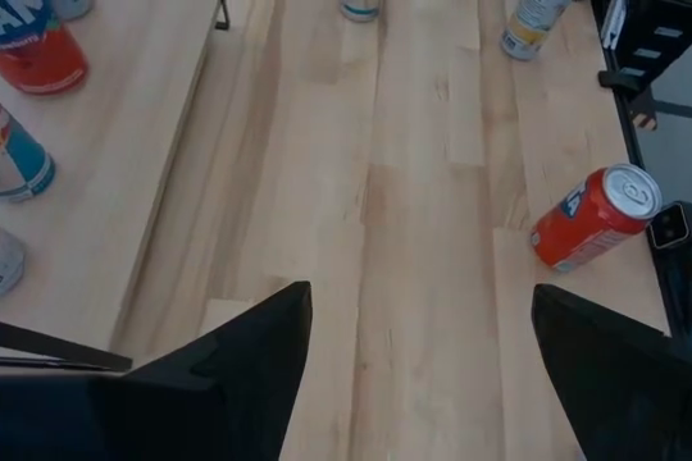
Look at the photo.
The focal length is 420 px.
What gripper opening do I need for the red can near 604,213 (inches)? Around 2.5 inches
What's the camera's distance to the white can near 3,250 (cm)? Around 28.6 centimetres
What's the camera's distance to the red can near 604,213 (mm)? Around 350 millimetres
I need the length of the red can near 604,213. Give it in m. Around 0.125 metres
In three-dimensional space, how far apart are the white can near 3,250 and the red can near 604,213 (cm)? Around 45.5 centimetres
